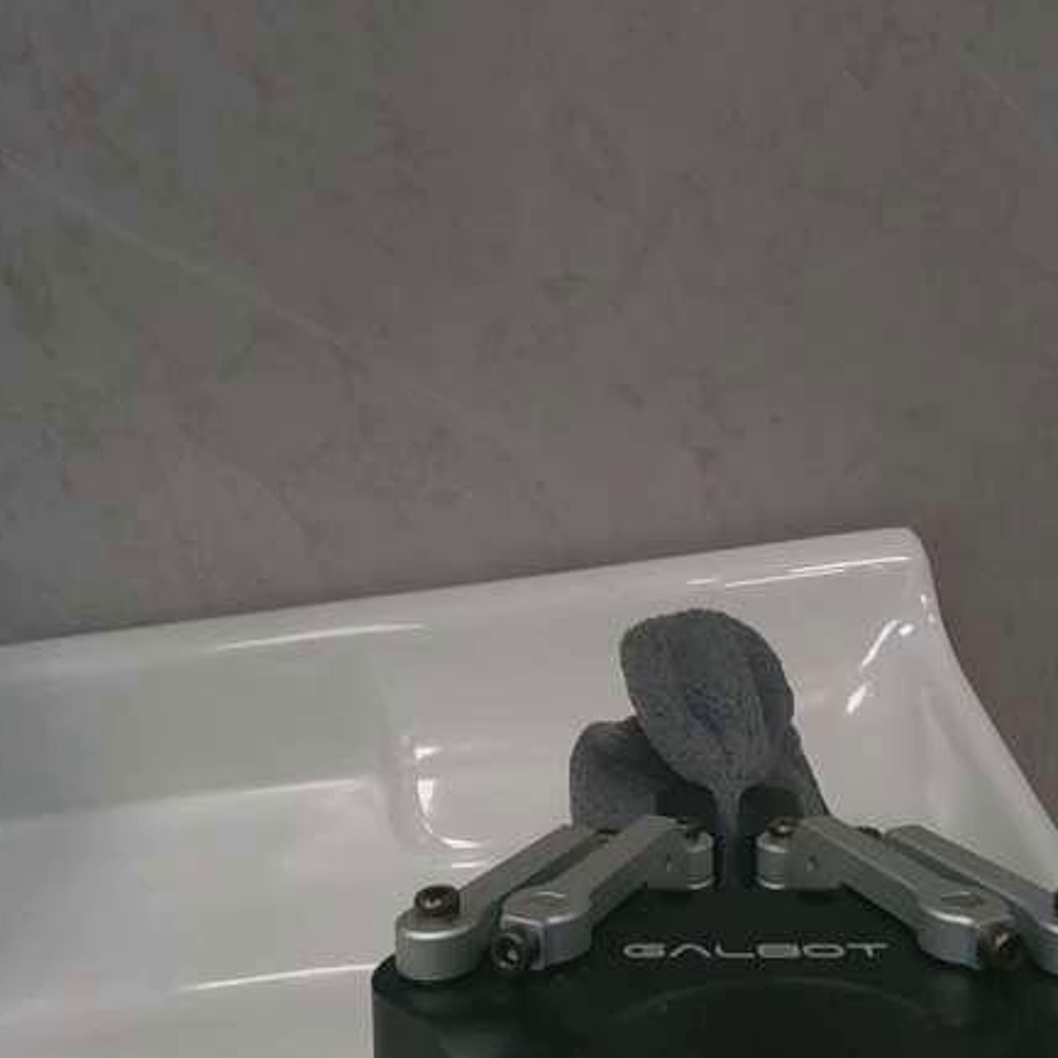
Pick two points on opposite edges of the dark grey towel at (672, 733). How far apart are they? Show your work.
Real size ≈ 4.9 cm
Edge pixels: (572, 761), (791, 701)
Size in pixels = √((791 − 572)² + (761 − 701)²) = 227 px
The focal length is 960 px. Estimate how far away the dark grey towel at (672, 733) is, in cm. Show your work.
Distance = focal length × real size / size in pixels = 960 × 4.9 / 227 = 20.7 cm
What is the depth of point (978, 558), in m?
0.419
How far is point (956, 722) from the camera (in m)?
0.333
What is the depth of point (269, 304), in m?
0.329
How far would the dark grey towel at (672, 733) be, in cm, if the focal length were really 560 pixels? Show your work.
Distance = focal length × real size / size in pixels = 560 × 4.9 / 227 = 12.1 cm
